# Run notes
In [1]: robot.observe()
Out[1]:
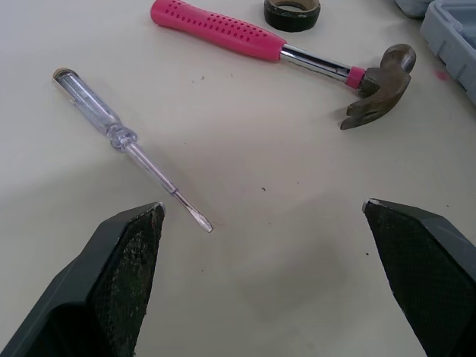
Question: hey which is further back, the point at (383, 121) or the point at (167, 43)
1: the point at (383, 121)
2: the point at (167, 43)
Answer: 2: the point at (167, 43)

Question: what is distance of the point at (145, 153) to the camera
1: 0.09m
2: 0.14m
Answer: 2: 0.14m

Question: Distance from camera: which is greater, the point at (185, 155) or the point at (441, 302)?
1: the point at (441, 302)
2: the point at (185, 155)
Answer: 2: the point at (185, 155)

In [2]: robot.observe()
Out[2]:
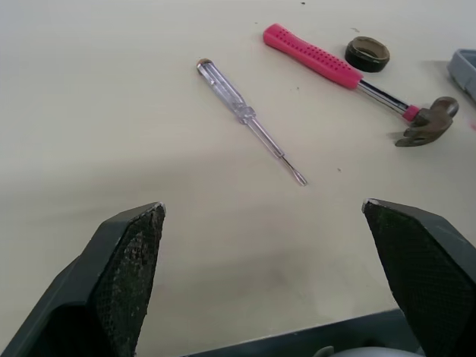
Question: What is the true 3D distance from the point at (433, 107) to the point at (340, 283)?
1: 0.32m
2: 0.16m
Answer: 2: 0.16m

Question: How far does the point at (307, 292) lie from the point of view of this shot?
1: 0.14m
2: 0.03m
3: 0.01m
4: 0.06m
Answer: 1: 0.14m

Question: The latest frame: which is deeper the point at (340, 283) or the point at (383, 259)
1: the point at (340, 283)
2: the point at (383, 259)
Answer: 1: the point at (340, 283)

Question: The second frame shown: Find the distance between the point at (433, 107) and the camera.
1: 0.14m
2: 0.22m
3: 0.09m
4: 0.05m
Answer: 2: 0.22m

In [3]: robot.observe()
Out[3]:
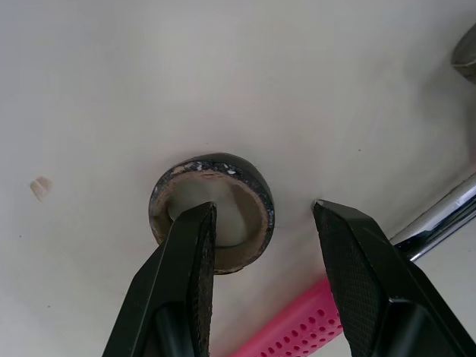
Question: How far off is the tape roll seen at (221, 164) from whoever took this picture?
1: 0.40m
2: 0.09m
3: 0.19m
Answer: 2: 0.09m

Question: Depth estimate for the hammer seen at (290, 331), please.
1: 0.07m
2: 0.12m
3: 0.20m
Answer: 2: 0.12m

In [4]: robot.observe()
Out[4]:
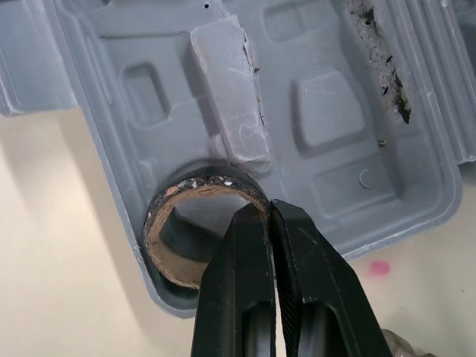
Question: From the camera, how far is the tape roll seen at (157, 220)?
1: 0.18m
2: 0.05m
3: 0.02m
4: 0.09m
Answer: 4: 0.09m

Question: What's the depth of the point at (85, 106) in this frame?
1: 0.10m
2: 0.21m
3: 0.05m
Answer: 1: 0.10m

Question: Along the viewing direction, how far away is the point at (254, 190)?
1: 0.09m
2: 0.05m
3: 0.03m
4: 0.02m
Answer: 1: 0.09m

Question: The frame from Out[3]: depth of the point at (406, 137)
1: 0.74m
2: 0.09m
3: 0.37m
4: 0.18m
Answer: 2: 0.09m

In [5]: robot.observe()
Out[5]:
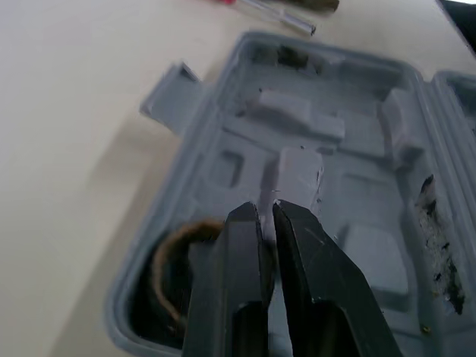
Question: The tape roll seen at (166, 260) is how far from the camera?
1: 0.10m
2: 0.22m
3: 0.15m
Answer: 1: 0.10m

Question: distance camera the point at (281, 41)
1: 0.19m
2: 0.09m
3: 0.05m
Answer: 1: 0.19m

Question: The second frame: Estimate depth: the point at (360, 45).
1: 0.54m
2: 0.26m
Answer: 2: 0.26m

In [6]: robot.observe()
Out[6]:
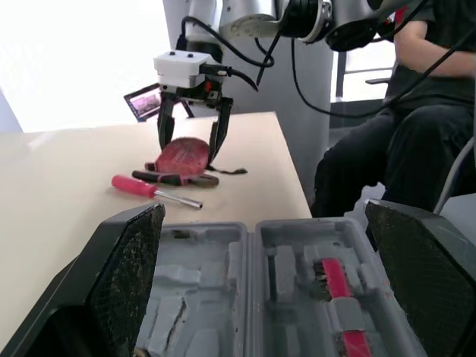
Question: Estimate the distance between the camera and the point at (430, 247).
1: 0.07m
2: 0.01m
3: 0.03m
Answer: 1: 0.07m

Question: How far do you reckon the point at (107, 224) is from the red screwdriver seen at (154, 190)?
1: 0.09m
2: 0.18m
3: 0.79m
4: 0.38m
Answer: 4: 0.38m

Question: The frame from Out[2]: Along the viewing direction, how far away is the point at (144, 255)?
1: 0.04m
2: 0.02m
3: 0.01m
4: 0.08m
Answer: 4: 0.08m

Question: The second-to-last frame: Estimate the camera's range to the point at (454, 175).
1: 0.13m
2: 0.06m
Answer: 1: 0.13m

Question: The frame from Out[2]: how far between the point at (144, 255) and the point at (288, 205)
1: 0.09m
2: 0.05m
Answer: 1: 0.09m

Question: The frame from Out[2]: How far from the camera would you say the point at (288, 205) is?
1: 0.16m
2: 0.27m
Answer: 1: 0.16m

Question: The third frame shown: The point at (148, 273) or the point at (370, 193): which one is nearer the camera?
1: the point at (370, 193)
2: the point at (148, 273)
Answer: 2: the point at (148, 273)

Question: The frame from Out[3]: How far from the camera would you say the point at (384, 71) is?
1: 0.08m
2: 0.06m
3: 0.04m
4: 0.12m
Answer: 1: 0.08m

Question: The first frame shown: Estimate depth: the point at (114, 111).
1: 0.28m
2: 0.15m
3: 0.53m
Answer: 2: 0.15m

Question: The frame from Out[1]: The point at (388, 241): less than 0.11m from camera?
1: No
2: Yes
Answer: 2: Yes

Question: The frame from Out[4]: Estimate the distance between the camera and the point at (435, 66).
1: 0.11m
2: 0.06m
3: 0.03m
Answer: 1: 0.11m

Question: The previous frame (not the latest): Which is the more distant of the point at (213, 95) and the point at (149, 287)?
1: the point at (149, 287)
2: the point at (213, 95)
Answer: 2: the point at (213, 95)

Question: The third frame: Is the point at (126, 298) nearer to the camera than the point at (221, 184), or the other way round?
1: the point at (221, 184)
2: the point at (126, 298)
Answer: 2: the point at (126, 298)

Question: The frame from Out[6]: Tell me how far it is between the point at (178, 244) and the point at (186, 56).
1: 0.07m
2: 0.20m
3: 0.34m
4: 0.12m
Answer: 2: 0.20m

